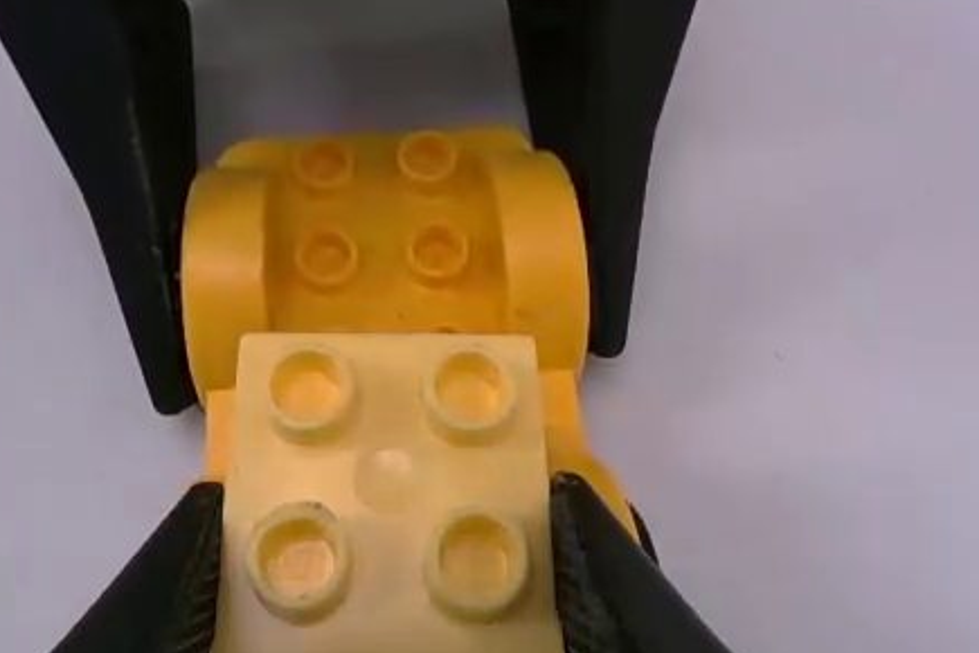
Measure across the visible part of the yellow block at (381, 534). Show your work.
Real size ≈ 3.1 cm
Edges: (223, 534), (548, 534)
Apparent size = 548 - 223 = 325 px
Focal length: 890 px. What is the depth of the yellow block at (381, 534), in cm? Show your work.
Distance = focal length × real size / apparent size = 890 × 3.1 / 325 = 8.5 cm
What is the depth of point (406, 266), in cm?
12.1
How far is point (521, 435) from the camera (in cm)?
8.9
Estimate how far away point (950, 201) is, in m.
0.156
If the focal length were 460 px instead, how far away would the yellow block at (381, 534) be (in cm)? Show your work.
Distance = focal length × real size / apparent size = 460 × 3.1 / 325 = 4.4 cm
